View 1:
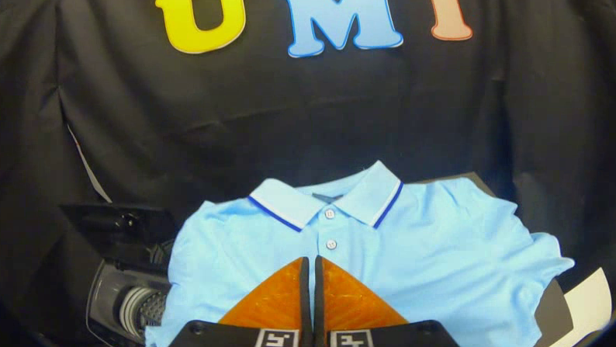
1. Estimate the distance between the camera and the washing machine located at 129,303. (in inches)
about 18.3 inches
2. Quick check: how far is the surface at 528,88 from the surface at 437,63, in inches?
about 13.7 inches
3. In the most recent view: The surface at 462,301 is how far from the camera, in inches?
about 6.3 inches
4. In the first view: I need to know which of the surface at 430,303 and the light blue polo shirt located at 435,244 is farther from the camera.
the light blue polo shirt located at 435,244
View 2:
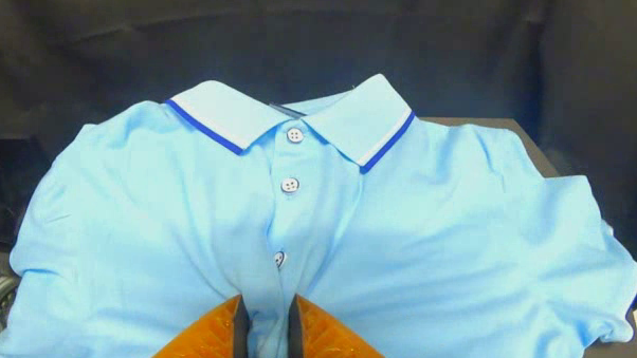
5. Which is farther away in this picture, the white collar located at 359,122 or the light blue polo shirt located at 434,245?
the white collar
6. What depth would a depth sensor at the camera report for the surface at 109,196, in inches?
about 7.2 inches
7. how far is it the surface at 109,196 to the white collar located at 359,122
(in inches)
about 7.1 inches
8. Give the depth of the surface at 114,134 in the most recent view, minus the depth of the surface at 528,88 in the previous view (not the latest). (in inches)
-13.3 inches
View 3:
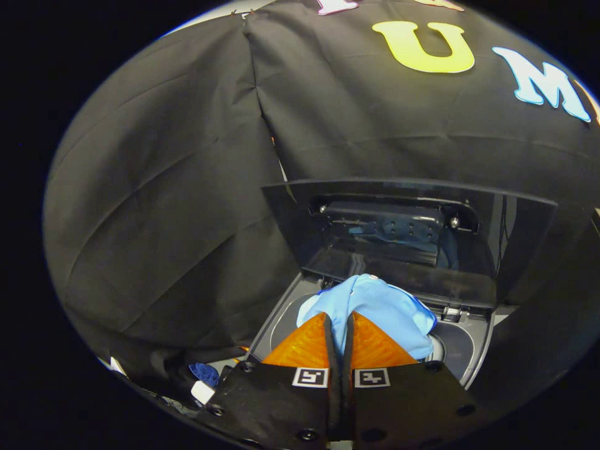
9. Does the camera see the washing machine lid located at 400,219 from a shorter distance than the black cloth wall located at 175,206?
yes
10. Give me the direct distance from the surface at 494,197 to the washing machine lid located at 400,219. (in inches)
about 3.8 inches
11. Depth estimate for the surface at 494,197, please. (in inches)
about 4.5 inches
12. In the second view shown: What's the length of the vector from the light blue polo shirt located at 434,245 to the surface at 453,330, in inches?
about 2.3 inches
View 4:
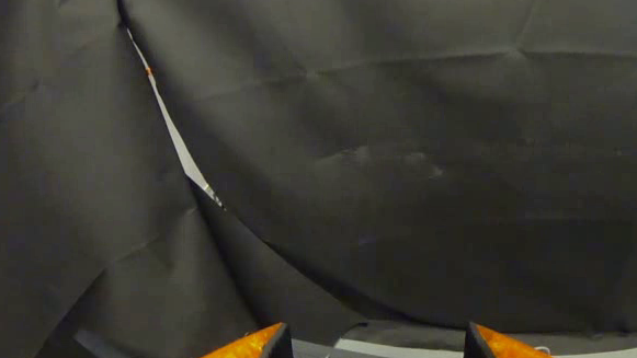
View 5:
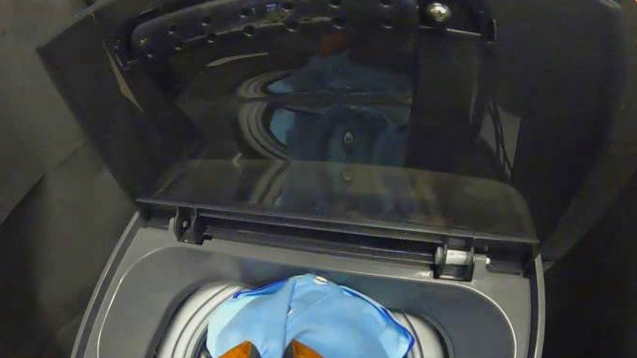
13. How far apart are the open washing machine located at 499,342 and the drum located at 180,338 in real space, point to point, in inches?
about 12.0 inches
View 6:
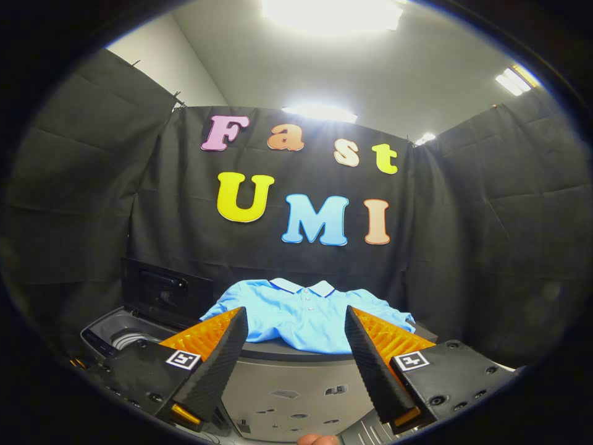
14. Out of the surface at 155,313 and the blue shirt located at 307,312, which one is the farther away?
the surface at 155,313
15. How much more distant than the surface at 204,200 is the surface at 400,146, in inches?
about 10.6 inches
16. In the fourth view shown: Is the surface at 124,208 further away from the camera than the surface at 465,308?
no
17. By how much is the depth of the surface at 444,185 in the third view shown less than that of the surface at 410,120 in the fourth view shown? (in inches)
16.6 inches
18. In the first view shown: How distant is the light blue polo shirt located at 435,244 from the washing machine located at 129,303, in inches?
about 29.0 inches
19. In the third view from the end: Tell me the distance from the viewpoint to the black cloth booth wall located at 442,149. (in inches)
about 22.6 inches
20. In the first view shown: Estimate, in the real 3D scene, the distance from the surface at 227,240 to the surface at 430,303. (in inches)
about 8.4 inches
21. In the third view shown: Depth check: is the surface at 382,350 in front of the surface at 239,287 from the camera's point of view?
yes
